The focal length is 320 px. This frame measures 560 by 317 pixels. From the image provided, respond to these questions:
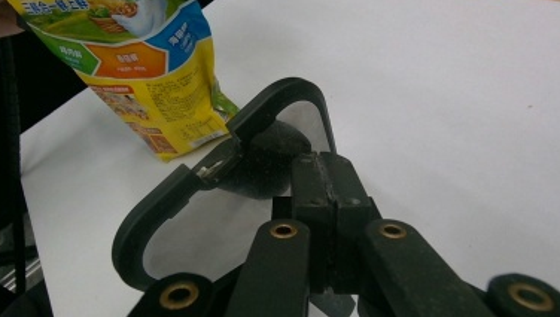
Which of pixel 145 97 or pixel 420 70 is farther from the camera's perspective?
pixel 420 70

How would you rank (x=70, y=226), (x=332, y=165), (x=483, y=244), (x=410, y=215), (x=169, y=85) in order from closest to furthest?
1. (x=332, y=165)
2. (x=483, y=244)
3. (x=410, y=215)
4. (x=169, y=85)
5. (x=70, y=226)

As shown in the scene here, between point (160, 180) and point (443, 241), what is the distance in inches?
9.95

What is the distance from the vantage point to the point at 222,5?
50.8cm

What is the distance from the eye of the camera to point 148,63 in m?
0.24

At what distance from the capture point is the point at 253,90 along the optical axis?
0.35 meters

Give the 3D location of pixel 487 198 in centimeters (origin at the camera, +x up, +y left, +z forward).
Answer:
(-2.6, -13.6, 20.5)

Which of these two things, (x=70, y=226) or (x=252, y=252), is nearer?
(x=252, y=252)

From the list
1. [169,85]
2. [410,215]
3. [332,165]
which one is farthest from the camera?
[169,85]

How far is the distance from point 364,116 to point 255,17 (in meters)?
0.26

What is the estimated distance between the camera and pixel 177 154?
31.8 centimetres

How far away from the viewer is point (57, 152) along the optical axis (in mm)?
409

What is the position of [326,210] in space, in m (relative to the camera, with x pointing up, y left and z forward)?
(-0.013, -0.012, 0.081)

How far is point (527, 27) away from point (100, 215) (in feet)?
1.43

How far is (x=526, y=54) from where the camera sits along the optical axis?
0.864ft

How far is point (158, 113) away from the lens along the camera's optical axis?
10.67 inches

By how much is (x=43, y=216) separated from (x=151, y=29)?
0.25 m

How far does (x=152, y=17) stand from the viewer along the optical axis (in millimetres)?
218

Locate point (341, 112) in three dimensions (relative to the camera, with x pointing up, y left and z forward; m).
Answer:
(0.042, -0.056, 0.293)

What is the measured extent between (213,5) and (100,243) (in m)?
0.39

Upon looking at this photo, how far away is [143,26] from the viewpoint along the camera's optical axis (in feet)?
0.72

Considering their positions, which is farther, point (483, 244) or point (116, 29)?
point (116, 29)

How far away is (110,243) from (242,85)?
0.674ft
